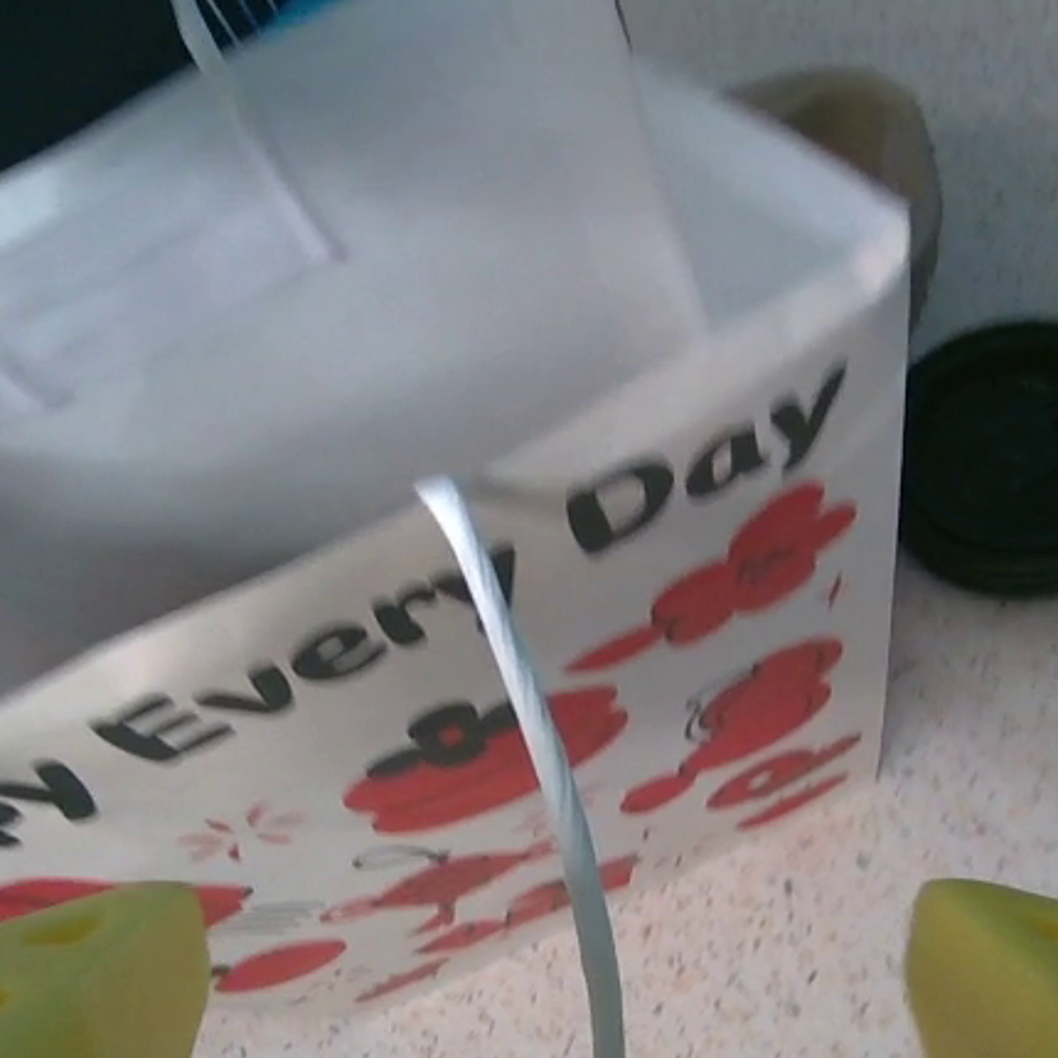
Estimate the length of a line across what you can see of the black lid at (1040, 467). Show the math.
Actual size ≈ 9.2 cm
Opposite edges: (1034, 593), (1047, 323)
Apparent size = √((1047 − 1034)² + (593 − 323)²) = 270 px
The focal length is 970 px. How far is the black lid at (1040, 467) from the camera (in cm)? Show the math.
Distance from the camera = focal length × actual size ÷ apparent size = 970 × 9.2 ÷ 270 = 33.1 cm
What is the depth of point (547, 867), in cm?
26.1
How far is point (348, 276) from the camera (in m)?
0.217
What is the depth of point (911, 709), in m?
0.345
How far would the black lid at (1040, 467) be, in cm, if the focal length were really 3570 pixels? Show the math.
Distance from the camera = focal length × actual size ÷ apparent size = 3570 × 9.2 ÷ 270 = 121.6 cm
